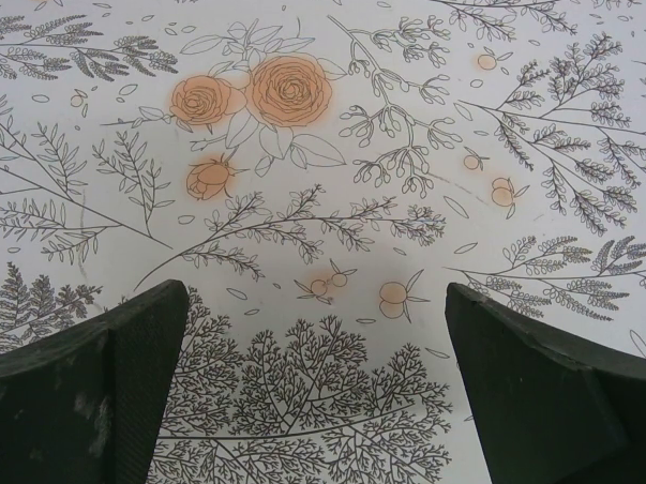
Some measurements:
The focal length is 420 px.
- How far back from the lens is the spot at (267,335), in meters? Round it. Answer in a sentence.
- By my estimate, the spot at (267,335) is 0.17 m from the camera.
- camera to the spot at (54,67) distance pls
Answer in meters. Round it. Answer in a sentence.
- Relative to the camera, the spot at (54,67) sits at a depth of 0.19 m.
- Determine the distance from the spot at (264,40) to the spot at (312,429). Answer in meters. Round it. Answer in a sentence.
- A straight line from the spot at (264,40) to the spot at (312,429) would be 0.18 m long.
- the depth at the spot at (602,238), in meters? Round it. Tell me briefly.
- The spot at (602,238) is at a depth of 0.18 m.
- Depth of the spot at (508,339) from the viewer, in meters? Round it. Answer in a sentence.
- The photo places the spot at (508,339) at a depth of 0.10 m.
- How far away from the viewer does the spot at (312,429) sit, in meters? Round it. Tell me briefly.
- The depth of the spot at (312,429) is 0.16 m.
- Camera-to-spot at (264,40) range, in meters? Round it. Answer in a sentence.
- From the lens, the spot at (264,40) is about 0.20 m away.
